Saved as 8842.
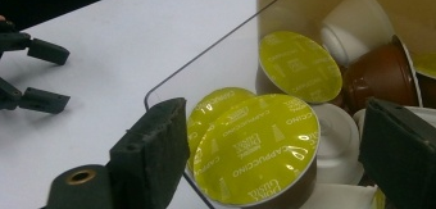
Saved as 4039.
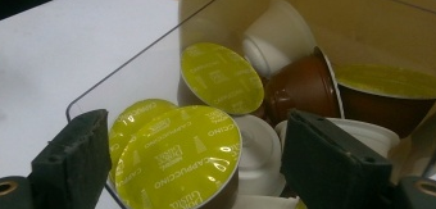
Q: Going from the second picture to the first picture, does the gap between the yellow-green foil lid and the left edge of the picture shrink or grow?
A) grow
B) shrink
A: A
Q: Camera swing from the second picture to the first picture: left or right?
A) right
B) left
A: B
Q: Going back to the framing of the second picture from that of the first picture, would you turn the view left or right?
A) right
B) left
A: A
